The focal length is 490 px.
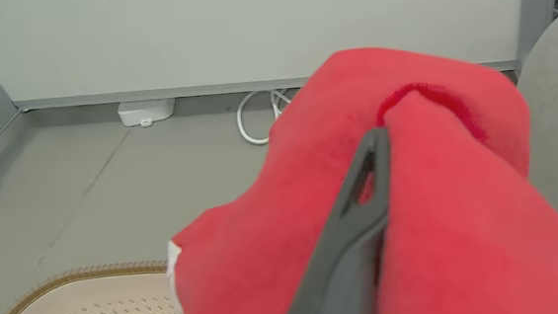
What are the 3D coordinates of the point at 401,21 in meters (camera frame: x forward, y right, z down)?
(0.748, 0.193, -0.220)

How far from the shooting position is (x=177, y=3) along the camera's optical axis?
31.55 inches

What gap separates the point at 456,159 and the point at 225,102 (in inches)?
36.92

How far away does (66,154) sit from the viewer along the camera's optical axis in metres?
0.991

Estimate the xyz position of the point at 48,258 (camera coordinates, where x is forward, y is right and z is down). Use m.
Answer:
(0.813, -0.329, 0.146)

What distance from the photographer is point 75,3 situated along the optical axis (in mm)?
834

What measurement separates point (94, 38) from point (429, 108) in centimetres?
87.3

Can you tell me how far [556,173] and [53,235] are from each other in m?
0.752

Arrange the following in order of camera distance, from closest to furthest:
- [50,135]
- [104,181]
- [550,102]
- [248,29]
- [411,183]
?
[411,183], [550,102], [248,29], [104,181], [50,135]

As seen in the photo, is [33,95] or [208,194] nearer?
[208,194]

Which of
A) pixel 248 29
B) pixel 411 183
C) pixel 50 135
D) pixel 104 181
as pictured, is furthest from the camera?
pixel 50 135

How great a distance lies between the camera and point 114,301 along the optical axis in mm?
577

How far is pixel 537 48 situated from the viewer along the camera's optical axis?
43.9 cm

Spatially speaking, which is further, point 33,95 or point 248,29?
point 33,95

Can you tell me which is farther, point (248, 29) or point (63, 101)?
point (63, 101)

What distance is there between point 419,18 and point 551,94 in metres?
0.405

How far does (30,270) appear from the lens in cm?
80.6

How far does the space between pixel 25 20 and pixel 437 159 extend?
0.931m

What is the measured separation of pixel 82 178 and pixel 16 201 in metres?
0.107

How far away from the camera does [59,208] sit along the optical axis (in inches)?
34.93

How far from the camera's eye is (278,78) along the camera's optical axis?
874 millimetres

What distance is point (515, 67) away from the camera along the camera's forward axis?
769 millimetres

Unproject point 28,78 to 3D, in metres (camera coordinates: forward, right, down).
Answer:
(0.965, -0.436, -0.142)
